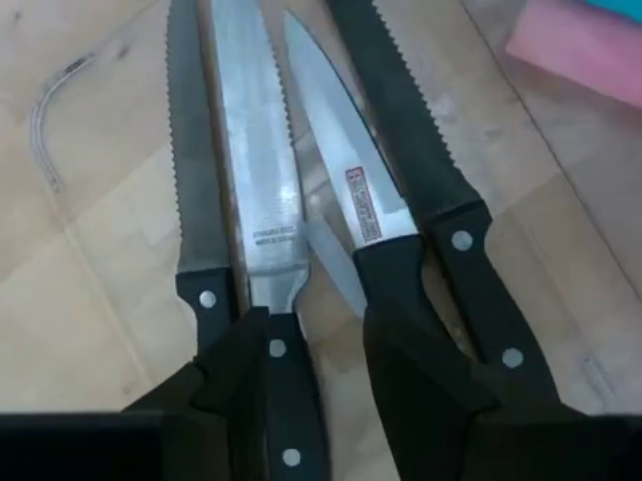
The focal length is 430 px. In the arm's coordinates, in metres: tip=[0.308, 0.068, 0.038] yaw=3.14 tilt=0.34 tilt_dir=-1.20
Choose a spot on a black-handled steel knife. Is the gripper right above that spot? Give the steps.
Black-handled steel knife: pixel (447, 206)
Spot straight below the gripper: (318, 296)
Gap right in the picture ≈ 0.040 m
Gap up in the picture ≈ 0.030 m
Picture right, in the arm's axes = (cos(yaw), sin(yaw)) = (cos(3.14), sin(3.14)) = (-1.000, 0.002)
Picture up, in the arm's axes = (-sin(yaw), cos(yaw)) = (-0.002, -1.000)
Move = gap right × picture right + gap up × picture up = 0.040 × (-1.000, 0.002) + 0.030 × (-0.002, -1.000) = (-0.040, -0.030) m
New position = tip + move = (0.308, 0.068) + (-0.040, -0.030) = (0.268, 0.038) m
Distance to move = √((-0.040)² + (-0.030)²) = 0.050 m
Lined up (within 0.02 m)? 0.050 ≥ 0.02, so no
